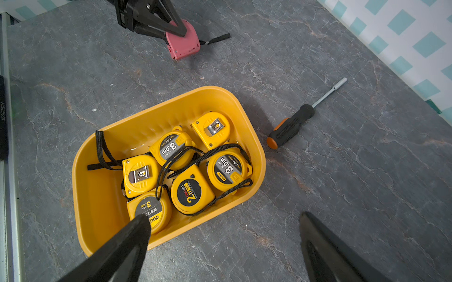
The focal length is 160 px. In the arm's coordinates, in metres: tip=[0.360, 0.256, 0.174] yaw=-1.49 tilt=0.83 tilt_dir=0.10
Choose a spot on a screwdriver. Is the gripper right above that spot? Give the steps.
Screwdriver: at (286, 130)
Spot straight below the gripper: (225, 211)
Gap right in the picture ≈ 0.096 m
Gap up in the picture ≈ 0.113 m
Picture right, in the arm's axes = (cos(yaw), sin(yaw)) = (cos(-1.49), sin(-1.49)) = (0.081, -0.997)
Picture up, in the arm's axes = (-sin(yaw), cos(yaw)) = (0.997, 0.081)
Move = gap right × picture right + gap up × picture up = 0.096 × (0.081, -0.997) + 0.113 × (0.997, 0.081) = (0.120, -0.087) m
New position = tip + move = (0.360, 0.256) + (0.120, -0.087) = (0.480, 0.169) m
Length of the move = √(0.120² + (-0.087)²) = 0.148 m
Lined up (within 0.02 m)? 0.148 ≥ 0.02, so no
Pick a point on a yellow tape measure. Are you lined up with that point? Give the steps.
Yellow tape measure: at (142, 167)
Spot straight below the gripper: (225, 211)
Gap right in the picture ≈ -0.128 m
Gap up in the picture ≈ 0.057 m
Picture right, in the arm's axes = (cos(yaw), sin(yaw)) = (cos(-1.49), sin(-1.49)) = (0.081, -0.997)
Picture up, in the arm's axes = (-sin(yaw), cos(yaw)) = (0.997, 0.081)
Move = gap right × picture right + gap up × picture up = -0.128 × (0.081, -0.997) + 0.057 × (0.997, 0.081) = (0.046, 0.132) m
New position = tip + move = (0.360, 0.256) + (0.046, 0.132) = (0.406, 0.388) m
Length of the move = √(0.046² + 0.132²) = 0.140 m
Lined up (within 0.02 m)? 0.140 ≥ 0.02, so no
